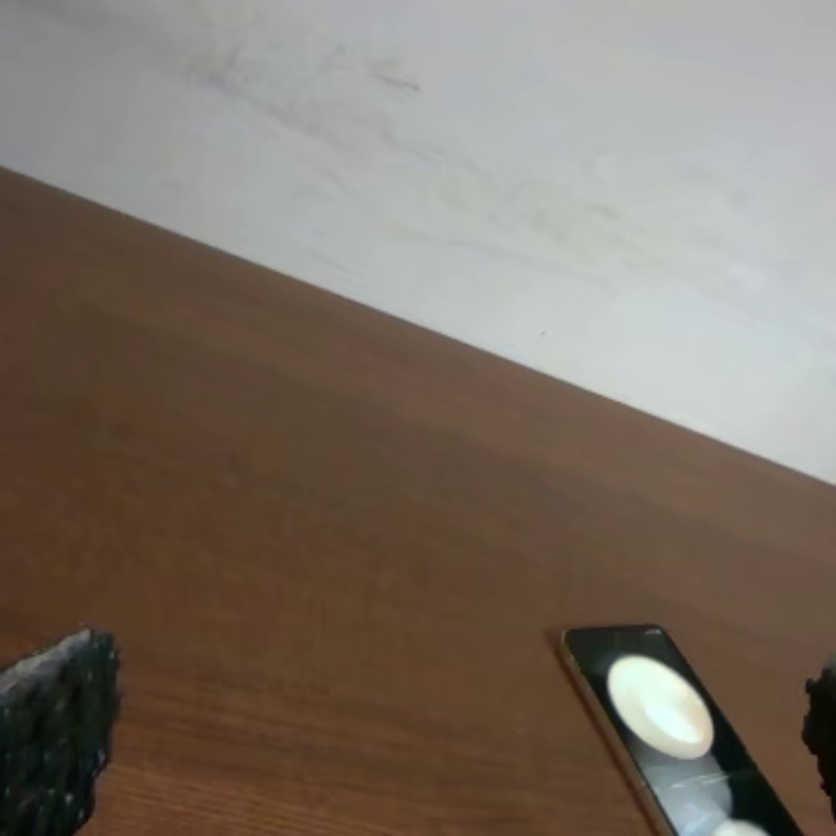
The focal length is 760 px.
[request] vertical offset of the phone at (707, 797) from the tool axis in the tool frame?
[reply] down by 21.6 cm
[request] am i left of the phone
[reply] yes
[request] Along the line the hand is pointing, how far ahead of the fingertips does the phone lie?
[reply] 14.8 cm
